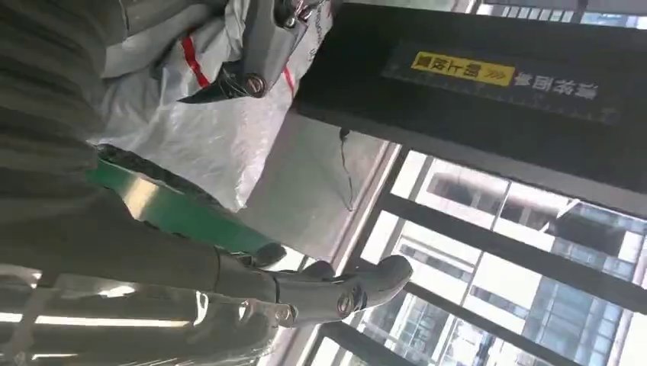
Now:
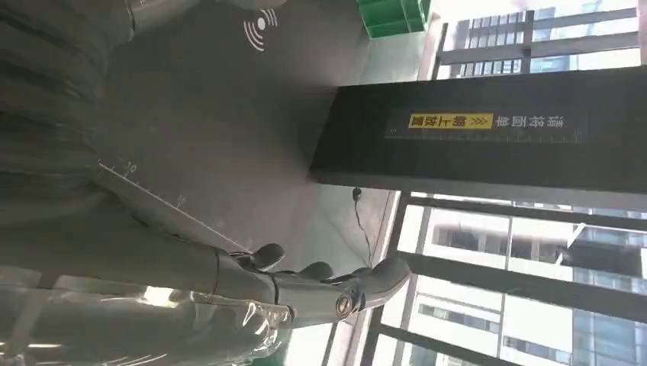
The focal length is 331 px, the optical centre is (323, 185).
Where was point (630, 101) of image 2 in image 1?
out of view
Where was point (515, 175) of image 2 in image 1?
[519, 147]
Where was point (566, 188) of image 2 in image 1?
[572, 174]
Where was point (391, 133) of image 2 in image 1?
[390, 70]
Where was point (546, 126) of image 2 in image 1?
[573, 95]
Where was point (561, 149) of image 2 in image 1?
[582, 127]
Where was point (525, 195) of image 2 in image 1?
[523, 172]
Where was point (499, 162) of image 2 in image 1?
[505, 128]
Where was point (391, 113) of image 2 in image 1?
[397, 46]
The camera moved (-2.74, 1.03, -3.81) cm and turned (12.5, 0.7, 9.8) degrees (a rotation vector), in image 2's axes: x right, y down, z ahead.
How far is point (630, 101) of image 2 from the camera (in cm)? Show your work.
In image 1: out of view, so can't triangulate
Depth ~ 28.3 cm
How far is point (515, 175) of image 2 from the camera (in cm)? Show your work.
In image 1: (519, 147)
Lens distortion: small
Corrected for the turn = (519, 147) rotated by (-12.5, -0.7, -9.8) degrees = (508, 187)
Parallax in y = 187 - 175 = 12 px
Pixels from centre = 187 - 185 = 2 px
Depth = (focal length * move down - pixels from centre * move ahead) / parallax = (331 * 1.03 - 2 * (-3.81)) / 12 = (340.93 - (-7.62)) / 12 = 348.55 / 12 = 29.0 cm
